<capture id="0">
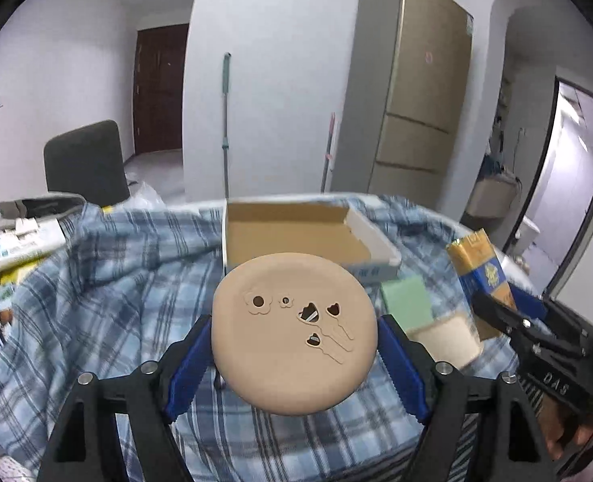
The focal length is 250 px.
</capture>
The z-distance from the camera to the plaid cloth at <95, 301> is 217 mm.
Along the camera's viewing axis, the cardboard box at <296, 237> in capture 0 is 415 mm out.
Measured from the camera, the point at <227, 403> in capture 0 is 180 mm away.
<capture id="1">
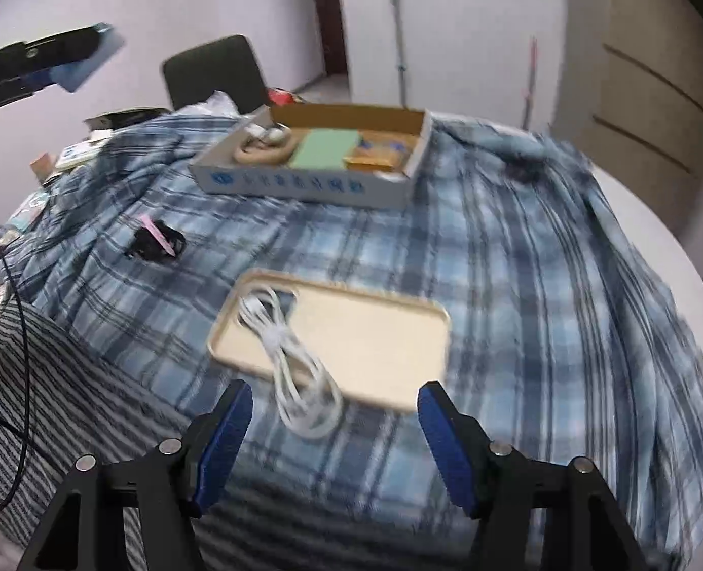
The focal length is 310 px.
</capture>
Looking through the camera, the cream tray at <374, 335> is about 191 mm away.
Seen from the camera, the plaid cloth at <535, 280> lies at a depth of 215 mm.
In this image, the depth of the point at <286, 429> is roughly 156 mm.
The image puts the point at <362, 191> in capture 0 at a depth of 1262 mm.
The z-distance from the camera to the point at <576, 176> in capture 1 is 231 mm.
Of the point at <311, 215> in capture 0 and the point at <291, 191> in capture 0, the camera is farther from the point at <291, 191> in capture 0.
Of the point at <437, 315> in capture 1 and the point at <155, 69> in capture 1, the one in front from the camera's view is the point at <437, 315> in capture 1.
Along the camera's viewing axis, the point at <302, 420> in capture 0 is 175 mm out.
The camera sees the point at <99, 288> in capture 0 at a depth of 234 mm.
